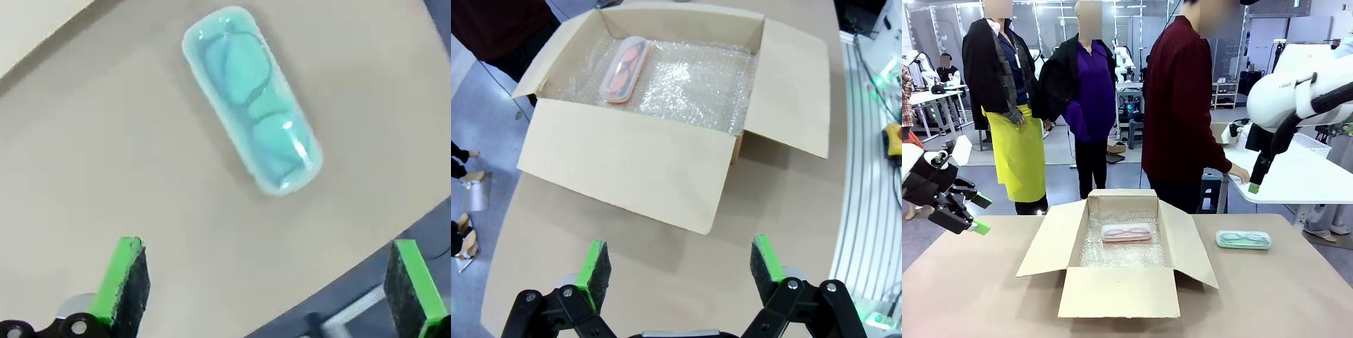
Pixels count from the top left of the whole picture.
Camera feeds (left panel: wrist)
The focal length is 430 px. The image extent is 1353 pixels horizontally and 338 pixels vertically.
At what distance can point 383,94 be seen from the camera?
370 millimetres

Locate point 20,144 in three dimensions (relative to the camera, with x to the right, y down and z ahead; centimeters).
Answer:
(-18.2, -1.9, 34.9)

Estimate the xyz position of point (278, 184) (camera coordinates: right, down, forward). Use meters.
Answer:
(0.044, 0.013, 0.358)

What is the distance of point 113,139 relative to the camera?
356 mm

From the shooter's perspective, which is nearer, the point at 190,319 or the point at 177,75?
the point at 177,75

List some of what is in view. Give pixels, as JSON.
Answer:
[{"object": "mint-green clear-lidded glasses case", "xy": [251, 100]}]

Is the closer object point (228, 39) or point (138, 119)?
point (228, 39)

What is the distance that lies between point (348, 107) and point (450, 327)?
0.997ft

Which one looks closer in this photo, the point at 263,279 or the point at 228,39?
the point at 228,39

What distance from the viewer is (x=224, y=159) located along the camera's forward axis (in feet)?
1.228

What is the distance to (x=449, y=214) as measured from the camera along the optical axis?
4.947 feet

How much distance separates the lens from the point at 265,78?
326 millimetres

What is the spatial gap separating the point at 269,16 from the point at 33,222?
11.06 inches

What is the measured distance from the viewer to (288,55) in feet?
1.143

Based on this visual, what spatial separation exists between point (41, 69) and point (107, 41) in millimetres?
61

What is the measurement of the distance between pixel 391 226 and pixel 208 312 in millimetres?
213

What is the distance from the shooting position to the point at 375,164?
15.55 inches

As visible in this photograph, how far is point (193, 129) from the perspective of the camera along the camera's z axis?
362mm
